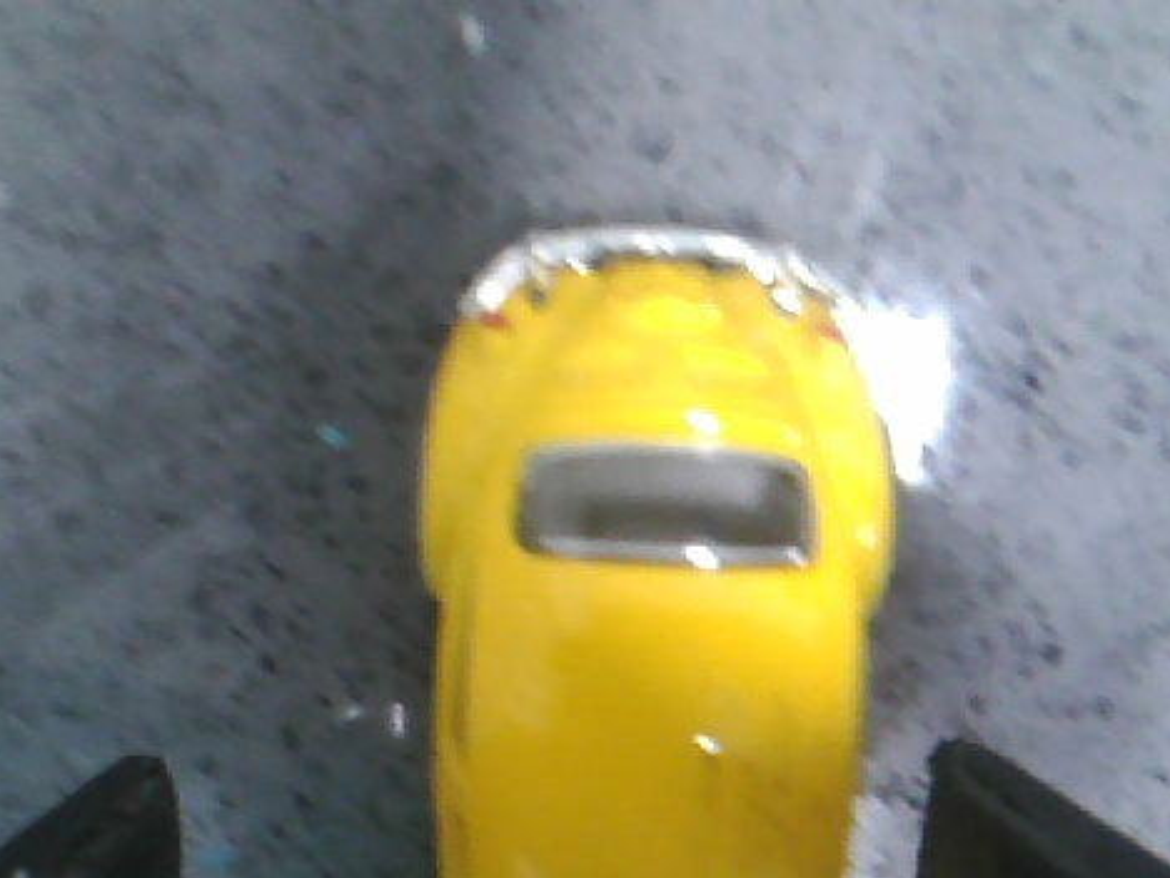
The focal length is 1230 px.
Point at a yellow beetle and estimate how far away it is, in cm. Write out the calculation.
Location: (657, 485)
Endpoints: (438, 710), (862, 717)
Size in pixels = √((862 − 438)² + (717 − 710)²) = 424 px
True size ≈ 3.7 cm
Depth = focal length × true size / size in pixels = 1230 × 3.7 / 424 = 10.7 cm
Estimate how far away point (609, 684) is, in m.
0.102
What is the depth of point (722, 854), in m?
0.105
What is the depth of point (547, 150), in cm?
12.5
